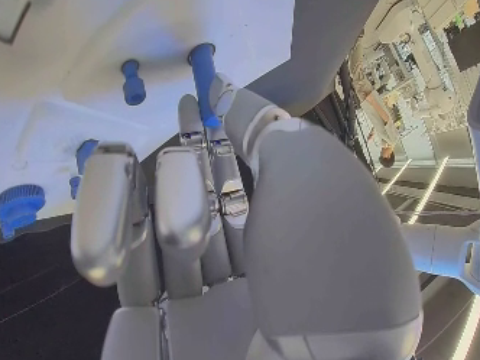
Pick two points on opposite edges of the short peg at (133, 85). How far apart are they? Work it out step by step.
Physical span ~ 2.3 cm
Edges: (132, 59), (135, 104)
Apparent span = sqrt((135 - 132)**2 + (104 - 59)**2) = 45 px
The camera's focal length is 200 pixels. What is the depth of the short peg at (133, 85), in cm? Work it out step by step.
Depth = focal length * physical span / apparent span = 200 * 2.3 / 45 = 10.2 cm
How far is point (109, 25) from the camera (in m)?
0.069
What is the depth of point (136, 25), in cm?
8.1
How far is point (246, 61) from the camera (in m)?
0.186
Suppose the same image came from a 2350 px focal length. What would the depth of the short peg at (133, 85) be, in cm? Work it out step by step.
Depth = focal length * physical span / apparent span = 2350 * 2.3 / 45 = 120.1 cm
